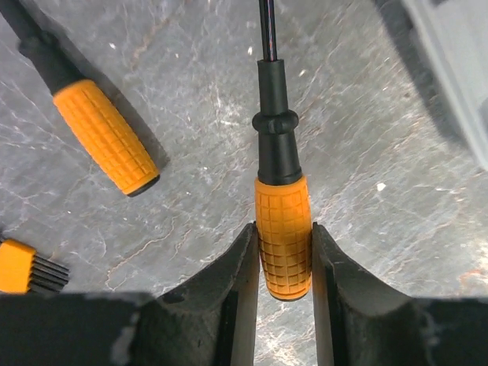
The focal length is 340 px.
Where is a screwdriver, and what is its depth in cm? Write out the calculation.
Location: (105, 135)
Endpoints: (57, 106), (90, 80)
Apparent span = sqrt((90 - 57)**2 + (106 - 80)**2) = 42 px
True span ~ 1.8 cm
Distance from the camera = focal length * true span / apparent span = 340 * 1.8 / 42 = 14.6 cm
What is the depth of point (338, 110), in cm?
16.8
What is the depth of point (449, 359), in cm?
3.1
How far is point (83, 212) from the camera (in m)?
0.192
